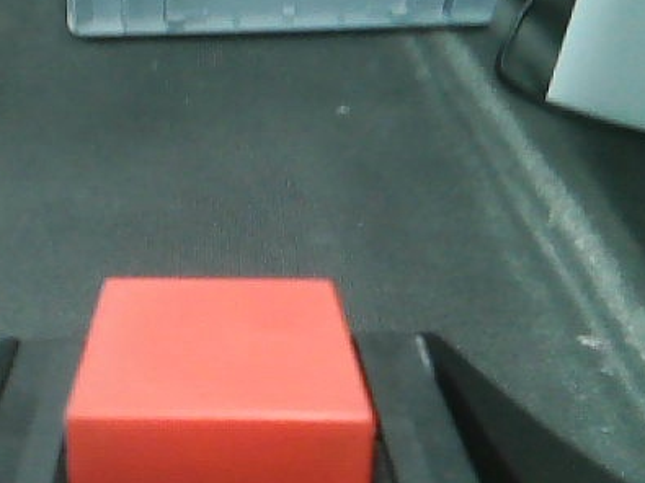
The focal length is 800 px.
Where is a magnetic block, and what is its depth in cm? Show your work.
Location: (221, 421)
Opposite edges: (67, 434), (373, 434)
Span in pixels = 373 − 67 = 306 px
Real span ≈ 3.5 cm
Distance from the camera = focal length × real span / span in pixels = 800 × 3.5 / 306 = 9.2 cm
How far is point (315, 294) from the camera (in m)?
0.112
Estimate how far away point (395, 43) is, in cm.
71.6
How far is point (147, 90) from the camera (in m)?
0.638
